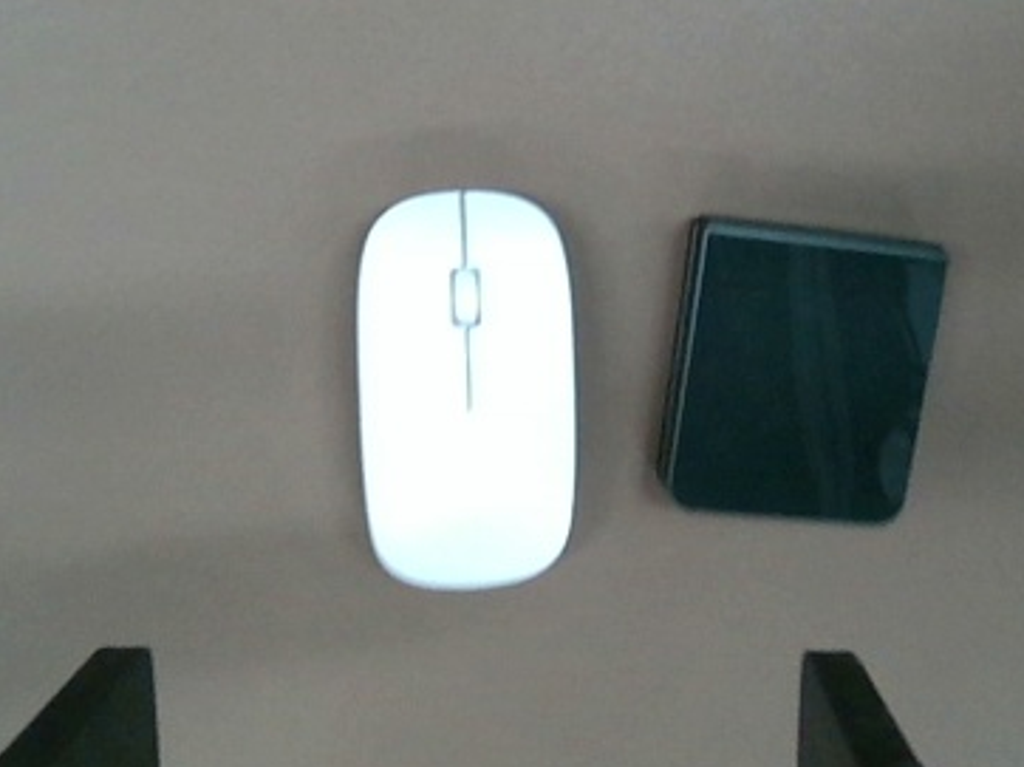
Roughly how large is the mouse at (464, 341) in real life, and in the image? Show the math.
Real span ~ 10.9 cm
Edges: (460, 190), (472, 589)
Span in pixels = sqrt((472 - 460)**2 + (589 - 190)**2) = 399 px
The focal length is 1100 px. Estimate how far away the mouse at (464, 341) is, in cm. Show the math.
Distance = focal length * real span / span in pixels = 1100 * 10.9 / 399 = 30.1 cm
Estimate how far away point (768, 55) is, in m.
0.306
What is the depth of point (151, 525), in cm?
31.0
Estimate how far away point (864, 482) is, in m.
0.310
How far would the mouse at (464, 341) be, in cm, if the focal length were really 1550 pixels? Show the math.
Distance = focal length * real span / span in pixels = 1550 * 10.9 / 399 = 42.3 cm
